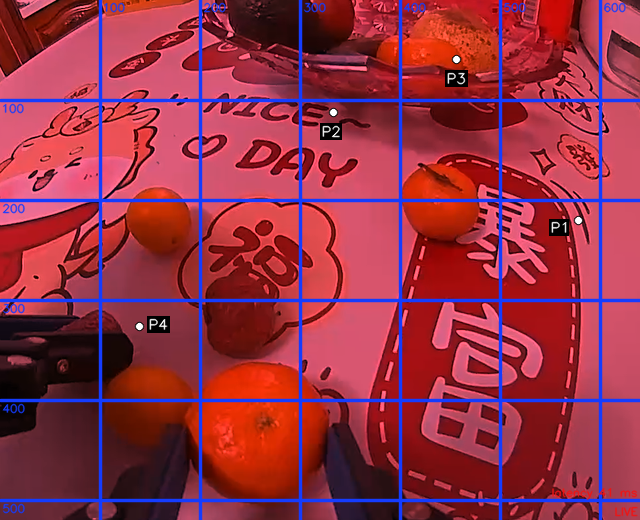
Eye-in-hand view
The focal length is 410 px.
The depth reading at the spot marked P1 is 8.6 in.
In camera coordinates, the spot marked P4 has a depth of 6.8 in.
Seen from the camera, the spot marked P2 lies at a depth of 11.0 in.
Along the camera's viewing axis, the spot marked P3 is 8.3 in out.
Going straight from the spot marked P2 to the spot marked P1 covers 7.1 in.
